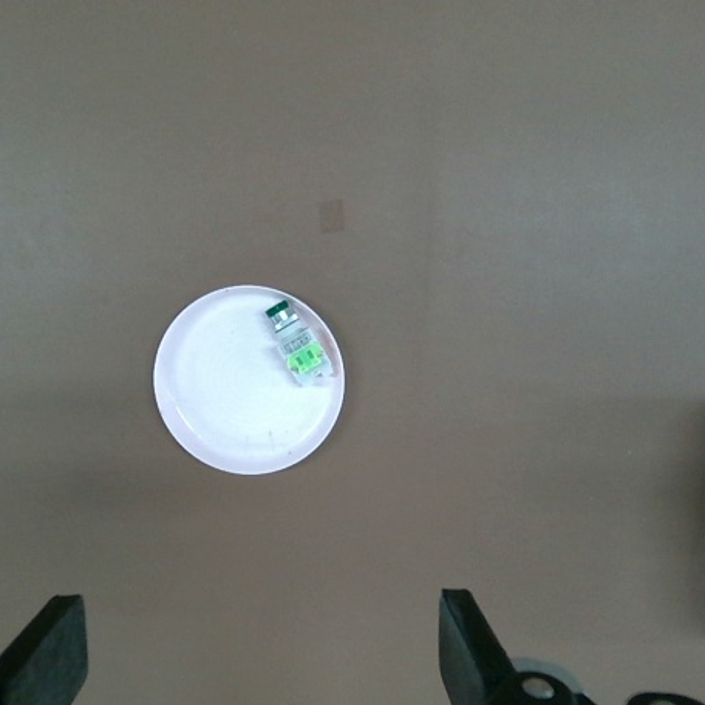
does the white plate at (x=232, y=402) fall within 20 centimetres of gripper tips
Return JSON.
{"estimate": false}
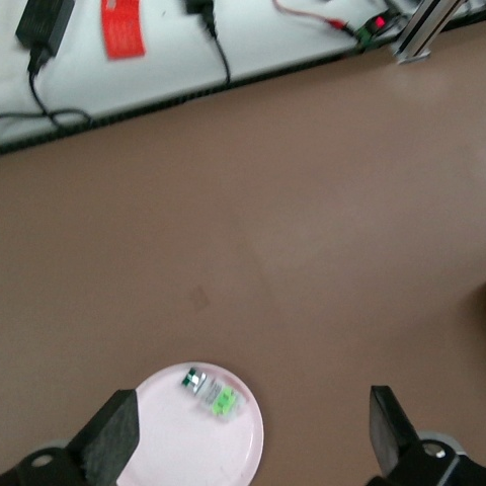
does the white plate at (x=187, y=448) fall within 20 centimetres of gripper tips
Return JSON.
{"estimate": false}
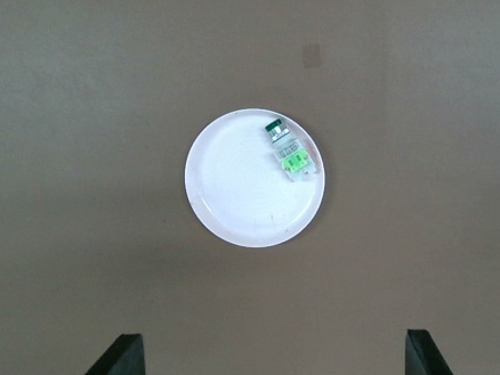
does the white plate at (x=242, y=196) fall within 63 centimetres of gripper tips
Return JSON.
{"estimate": true}
